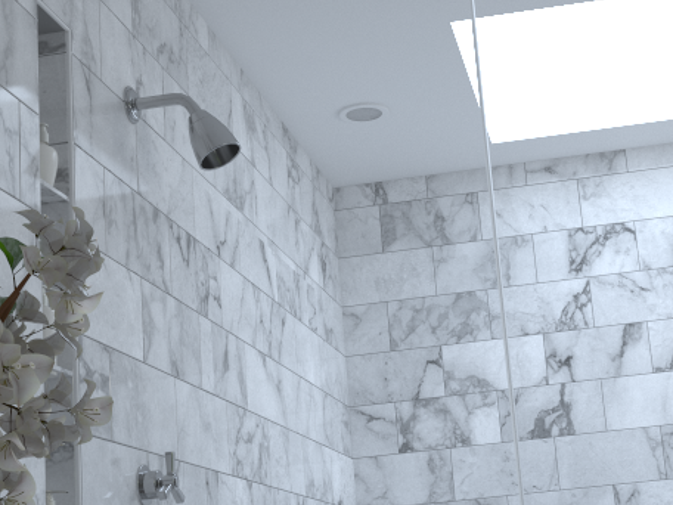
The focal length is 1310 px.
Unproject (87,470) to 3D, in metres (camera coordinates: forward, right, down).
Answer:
(4.97, -0.93, 0.82)

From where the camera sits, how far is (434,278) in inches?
264

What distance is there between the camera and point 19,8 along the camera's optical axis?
601 centimetres

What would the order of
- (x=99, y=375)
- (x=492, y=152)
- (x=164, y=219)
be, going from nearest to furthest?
(x=99, y=375) < (x=164, y=219) < (x=492, y=152)

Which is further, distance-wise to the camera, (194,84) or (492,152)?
(492,152)

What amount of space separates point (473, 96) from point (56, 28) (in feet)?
6.67

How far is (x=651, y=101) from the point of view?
665 centimetres

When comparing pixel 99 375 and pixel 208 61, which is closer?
pixel 99 375

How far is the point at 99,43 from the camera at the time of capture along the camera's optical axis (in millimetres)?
6131

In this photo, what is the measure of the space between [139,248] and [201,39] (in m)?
1.37

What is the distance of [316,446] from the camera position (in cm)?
602

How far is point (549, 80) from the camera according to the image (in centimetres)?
690

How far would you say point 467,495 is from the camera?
602 cm

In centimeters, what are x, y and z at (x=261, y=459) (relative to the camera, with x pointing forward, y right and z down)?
(559, -32, 88)

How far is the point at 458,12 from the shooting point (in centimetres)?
637

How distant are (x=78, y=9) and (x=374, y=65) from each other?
1.44 meters

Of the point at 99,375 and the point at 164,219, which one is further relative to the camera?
the point at 164,219

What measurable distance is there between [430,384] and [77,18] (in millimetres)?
2384

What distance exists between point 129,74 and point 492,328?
6.94 feet

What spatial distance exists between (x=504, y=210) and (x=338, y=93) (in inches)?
41.1

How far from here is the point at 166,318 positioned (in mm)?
5585

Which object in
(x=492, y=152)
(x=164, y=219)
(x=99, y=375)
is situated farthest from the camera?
(x=492, y=152)

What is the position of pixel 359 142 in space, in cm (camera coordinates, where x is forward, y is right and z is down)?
(692, 12, -58)
